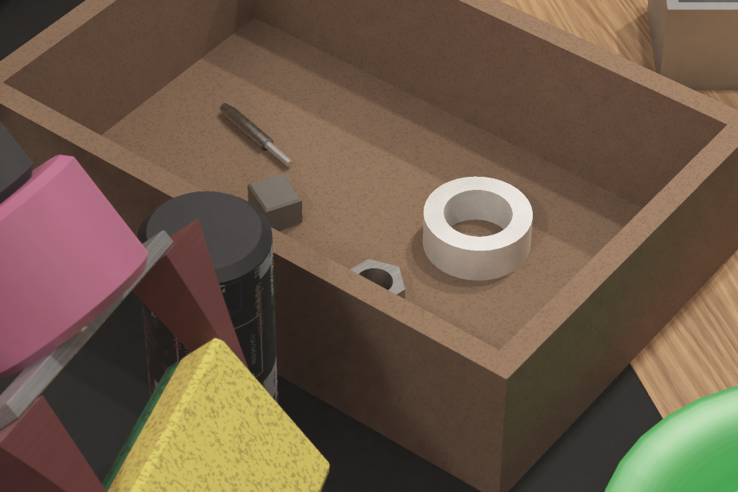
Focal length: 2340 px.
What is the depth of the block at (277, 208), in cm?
114.7
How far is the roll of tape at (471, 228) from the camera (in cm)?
108.3
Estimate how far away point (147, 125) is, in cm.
115.4
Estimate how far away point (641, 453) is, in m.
0.98
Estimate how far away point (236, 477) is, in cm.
75.9
